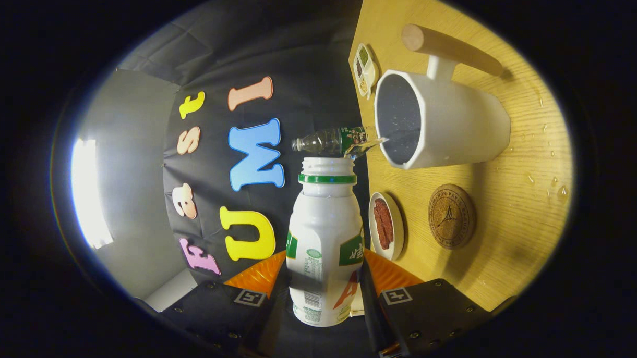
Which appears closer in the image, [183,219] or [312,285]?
[312,285]

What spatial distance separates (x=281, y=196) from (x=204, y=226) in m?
0.538

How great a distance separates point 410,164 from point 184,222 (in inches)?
46.56

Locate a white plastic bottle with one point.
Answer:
(326, 233)

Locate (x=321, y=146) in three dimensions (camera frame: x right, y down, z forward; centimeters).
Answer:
(0.6, -8.2, 37.3)

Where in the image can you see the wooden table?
(515, 238)

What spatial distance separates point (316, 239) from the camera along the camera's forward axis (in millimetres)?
95

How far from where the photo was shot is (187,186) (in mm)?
788

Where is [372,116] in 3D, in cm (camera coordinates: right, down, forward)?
(17.1, -23.2, 50.1)

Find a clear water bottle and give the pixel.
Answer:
[329, 140]

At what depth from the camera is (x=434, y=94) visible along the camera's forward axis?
7.7 cm

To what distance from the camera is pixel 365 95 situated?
0.514 metres

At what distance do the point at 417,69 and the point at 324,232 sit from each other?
0.304 m

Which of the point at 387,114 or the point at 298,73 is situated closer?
the point at 387,114

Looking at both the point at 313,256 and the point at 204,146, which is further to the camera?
the point at 204,146

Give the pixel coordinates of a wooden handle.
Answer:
(452, 48)

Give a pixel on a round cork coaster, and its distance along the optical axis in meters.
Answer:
(451, 215), 0.175 meters

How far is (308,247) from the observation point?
9.7 centimetres

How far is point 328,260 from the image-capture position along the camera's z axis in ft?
0.308

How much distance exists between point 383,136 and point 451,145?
77 millimetres

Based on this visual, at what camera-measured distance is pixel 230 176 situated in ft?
2.480

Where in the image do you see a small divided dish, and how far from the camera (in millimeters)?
(364, 70), 429 millimeters

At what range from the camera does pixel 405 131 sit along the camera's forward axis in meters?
0.137
